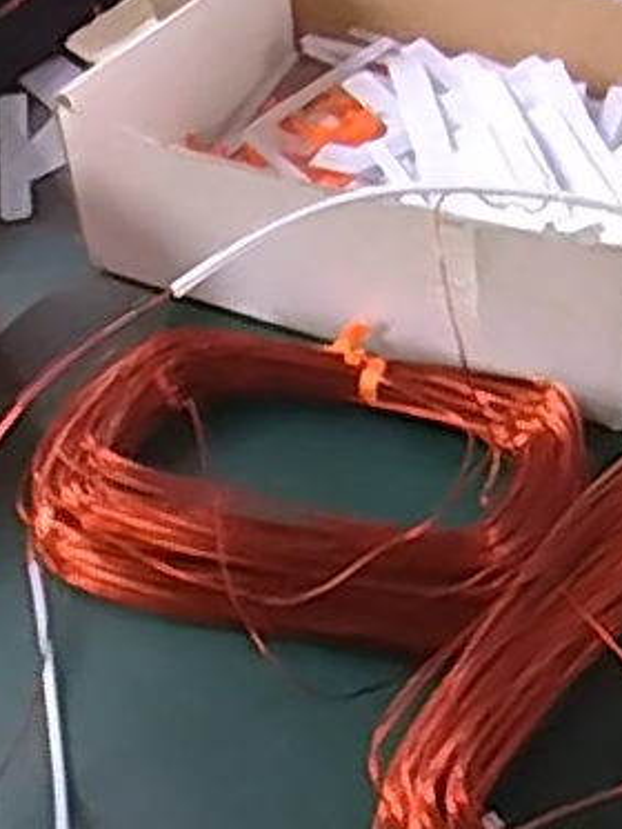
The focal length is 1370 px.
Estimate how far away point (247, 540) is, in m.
0.442
